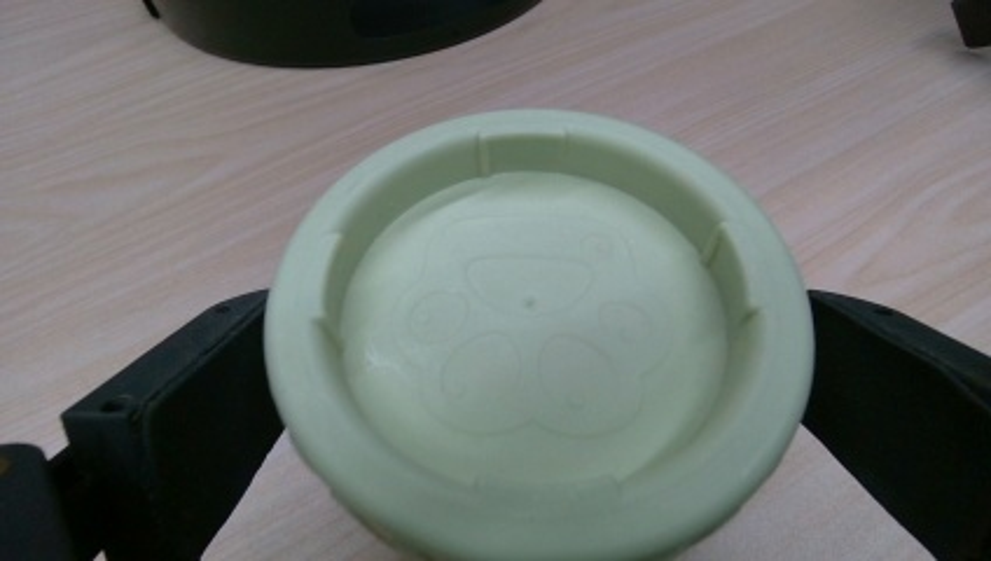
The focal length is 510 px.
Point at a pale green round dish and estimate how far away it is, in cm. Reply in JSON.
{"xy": [538, 321], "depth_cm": 8.3}
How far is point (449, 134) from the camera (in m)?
0.093
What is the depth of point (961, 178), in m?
0.182
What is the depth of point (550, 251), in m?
0.090
